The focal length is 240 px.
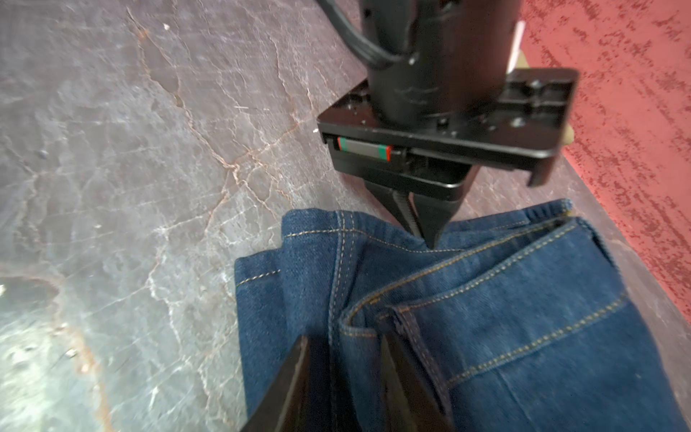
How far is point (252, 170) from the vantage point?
16.3 cm

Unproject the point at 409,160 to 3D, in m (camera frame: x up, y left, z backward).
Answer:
(0.021, -0.030, -0.105)

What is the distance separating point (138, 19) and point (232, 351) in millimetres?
233

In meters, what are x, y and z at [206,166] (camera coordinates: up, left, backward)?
(0.027, 0.085, -0.153)

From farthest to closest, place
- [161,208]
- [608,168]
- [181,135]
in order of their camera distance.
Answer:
[608,168] > [181,135] > [161,208]

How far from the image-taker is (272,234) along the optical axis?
0.15m

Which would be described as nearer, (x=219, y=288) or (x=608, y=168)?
(x=219, y=288)

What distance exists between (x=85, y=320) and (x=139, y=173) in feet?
0.24

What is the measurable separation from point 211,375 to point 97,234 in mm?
84

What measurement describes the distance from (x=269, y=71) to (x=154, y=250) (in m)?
0.16

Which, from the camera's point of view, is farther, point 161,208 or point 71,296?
point 161,208

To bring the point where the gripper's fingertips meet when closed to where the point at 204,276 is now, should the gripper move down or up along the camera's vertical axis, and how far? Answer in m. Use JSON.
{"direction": "up", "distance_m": 0.019}

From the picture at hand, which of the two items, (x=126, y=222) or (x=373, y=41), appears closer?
(x=373, y=41)

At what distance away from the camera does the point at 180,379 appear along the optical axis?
0.11 metres

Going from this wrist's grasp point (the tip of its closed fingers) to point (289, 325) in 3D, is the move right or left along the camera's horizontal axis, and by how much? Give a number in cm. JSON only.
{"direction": "left", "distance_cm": 2.6}

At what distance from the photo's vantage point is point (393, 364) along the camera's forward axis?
0.08 m

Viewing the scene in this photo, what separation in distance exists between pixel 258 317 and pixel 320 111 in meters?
0.16

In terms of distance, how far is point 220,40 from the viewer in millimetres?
205

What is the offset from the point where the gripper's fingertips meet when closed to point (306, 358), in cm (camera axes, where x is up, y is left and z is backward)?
(0.3, 1.3, 1.1)

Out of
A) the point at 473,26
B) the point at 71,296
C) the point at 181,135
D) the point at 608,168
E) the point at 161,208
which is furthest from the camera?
the point at 608,168

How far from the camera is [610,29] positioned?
0.33m

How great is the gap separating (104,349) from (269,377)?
0.07 meters

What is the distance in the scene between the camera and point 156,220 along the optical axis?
130mm

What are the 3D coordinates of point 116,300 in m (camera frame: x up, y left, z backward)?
(-0.038, 0.102, -0.110)

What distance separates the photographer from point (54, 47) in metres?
0.15

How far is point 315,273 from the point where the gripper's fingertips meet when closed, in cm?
3.7

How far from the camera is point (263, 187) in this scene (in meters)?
0.16
